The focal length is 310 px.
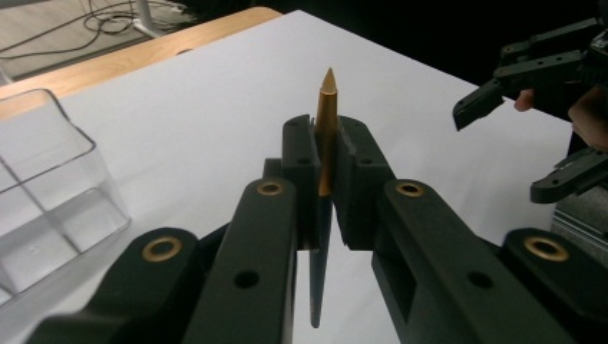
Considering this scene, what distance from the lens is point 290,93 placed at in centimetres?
41.6

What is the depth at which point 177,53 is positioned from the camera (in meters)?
0.49

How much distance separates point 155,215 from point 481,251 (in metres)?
0.26

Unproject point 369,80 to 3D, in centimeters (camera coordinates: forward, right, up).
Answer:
(46.3, 9.7, 13.6)

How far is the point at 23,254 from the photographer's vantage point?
197 millimetres

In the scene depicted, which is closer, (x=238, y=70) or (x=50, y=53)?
(x=238, y=70)

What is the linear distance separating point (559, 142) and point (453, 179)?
20.0 centimetres

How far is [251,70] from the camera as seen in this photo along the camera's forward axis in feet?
1.46

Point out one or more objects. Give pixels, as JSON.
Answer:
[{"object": "clear holder", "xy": [43, 187]}]

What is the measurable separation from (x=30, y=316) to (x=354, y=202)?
0.795 ft

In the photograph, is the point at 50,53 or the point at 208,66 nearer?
the point at 208,66

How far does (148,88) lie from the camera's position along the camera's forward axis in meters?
0.39

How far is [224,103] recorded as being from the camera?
0.39 metres

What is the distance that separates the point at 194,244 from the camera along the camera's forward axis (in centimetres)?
6.3

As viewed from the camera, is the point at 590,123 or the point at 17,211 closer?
the point at 17,211

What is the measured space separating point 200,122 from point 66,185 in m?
0.18

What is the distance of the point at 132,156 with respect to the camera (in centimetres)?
30.9

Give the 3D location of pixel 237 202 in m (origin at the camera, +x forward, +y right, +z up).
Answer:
(0.286, -0.061, -0.028)
